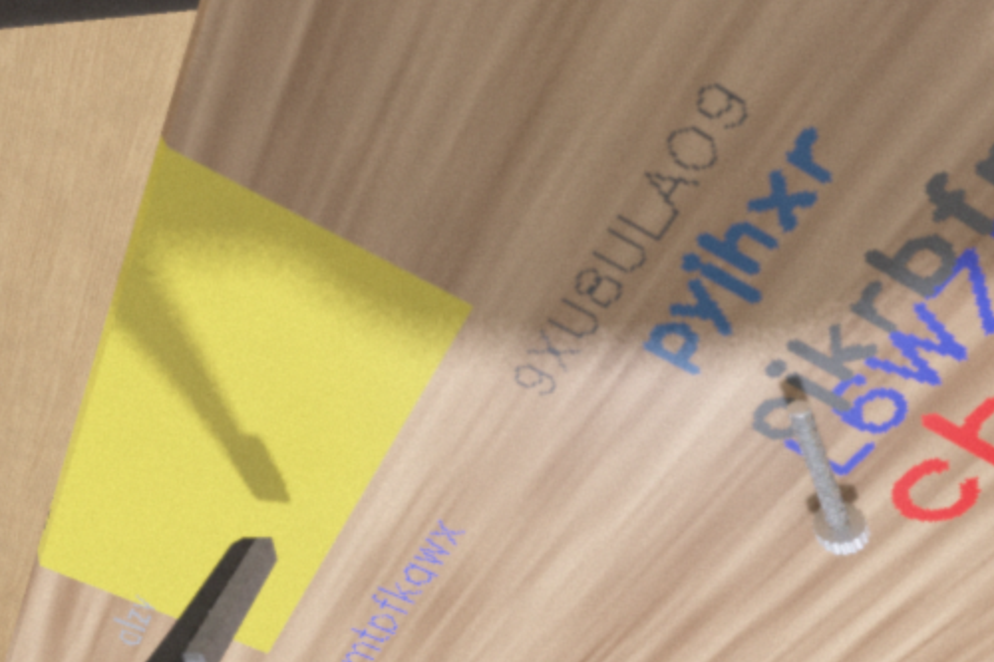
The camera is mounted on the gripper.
Input: How far away along the pointing direction is pixel (162, 599) from the gripper fingertips? Give it in centimetres. Number only.
Output: 1.0
Input: Estimate how far pixel (573, 539) sits to the left or right of the gripper tips. Give it in centimetres.
Output: left by 1.1
Input: Give the depth of the bolt relative to the camera. Give it in centimetres. Number only.
Output: 8.5
